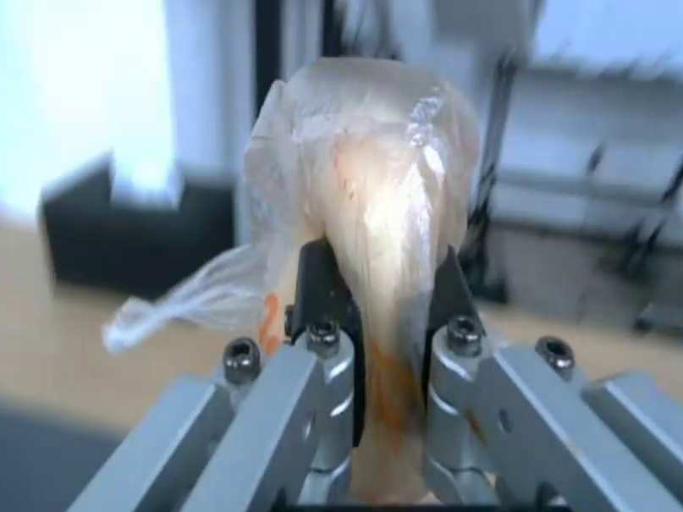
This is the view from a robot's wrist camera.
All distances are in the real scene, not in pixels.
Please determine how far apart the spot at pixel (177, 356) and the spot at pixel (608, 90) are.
It comes to 2.81 meters.

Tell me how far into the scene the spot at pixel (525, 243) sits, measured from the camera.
Around 2.70 meters.

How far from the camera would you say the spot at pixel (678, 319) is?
Depth: 2.18 meters.

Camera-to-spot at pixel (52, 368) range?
0.42 meters, roughly.

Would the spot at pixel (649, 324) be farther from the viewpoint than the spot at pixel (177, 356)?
Yep

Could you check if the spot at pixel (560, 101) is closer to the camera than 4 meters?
Yep

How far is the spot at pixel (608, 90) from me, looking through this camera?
It's about 2.47 meters away.

